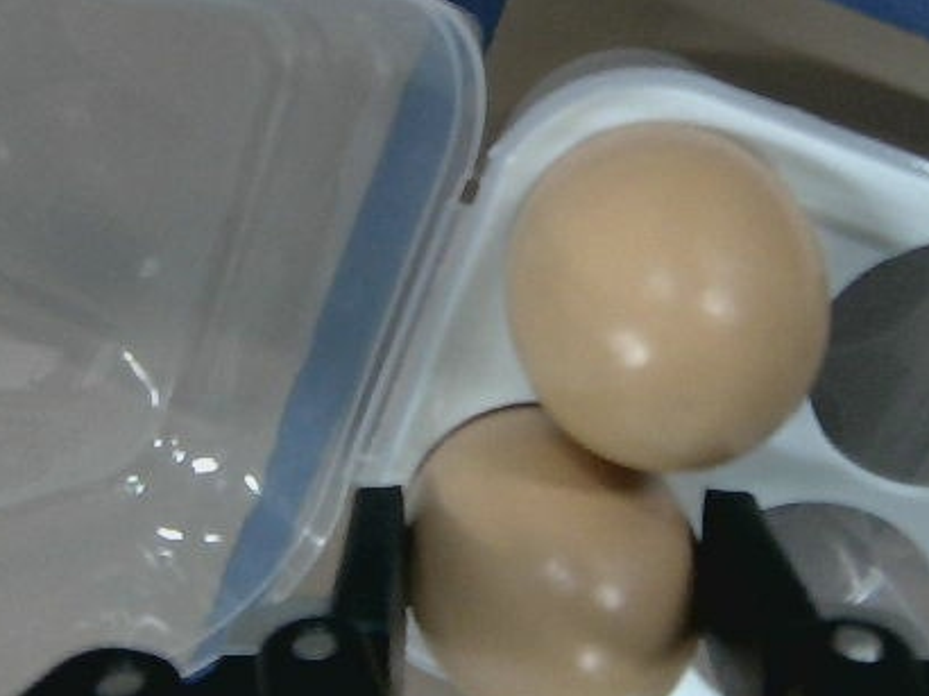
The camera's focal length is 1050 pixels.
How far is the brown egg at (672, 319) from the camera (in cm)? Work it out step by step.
Physical size: about 4.4 cm
Endpoints: (624, 127), (708, 463)
Apparent size = sqrt((708 - 624)^2 + (463 - 127)^2) = 346 px
Depth = focal length * physical size / apparent size = 1050 * 4.4 / 346 = 13.4 cm
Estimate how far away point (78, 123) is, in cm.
18.0
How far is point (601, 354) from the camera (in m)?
0.129
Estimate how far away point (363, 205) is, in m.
0.182
